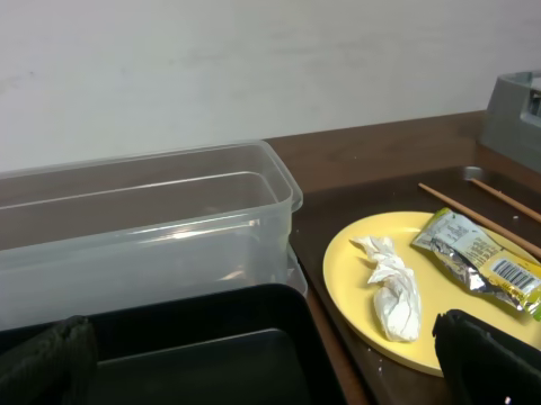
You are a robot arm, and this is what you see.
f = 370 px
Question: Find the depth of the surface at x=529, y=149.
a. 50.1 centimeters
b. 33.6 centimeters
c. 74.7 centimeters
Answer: a.

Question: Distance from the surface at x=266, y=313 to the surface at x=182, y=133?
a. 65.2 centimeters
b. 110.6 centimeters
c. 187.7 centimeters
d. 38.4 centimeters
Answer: d.

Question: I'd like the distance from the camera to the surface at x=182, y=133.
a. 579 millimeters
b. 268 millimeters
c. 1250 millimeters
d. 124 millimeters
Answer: a.

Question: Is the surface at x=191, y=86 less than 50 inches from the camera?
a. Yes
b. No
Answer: a.

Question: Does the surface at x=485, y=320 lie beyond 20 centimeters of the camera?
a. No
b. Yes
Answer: b.

